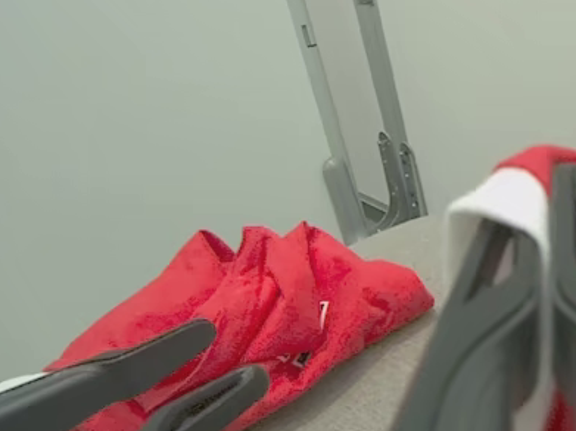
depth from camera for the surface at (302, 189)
47.3 in

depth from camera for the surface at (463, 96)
40.8 in

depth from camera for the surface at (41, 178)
40.4 in

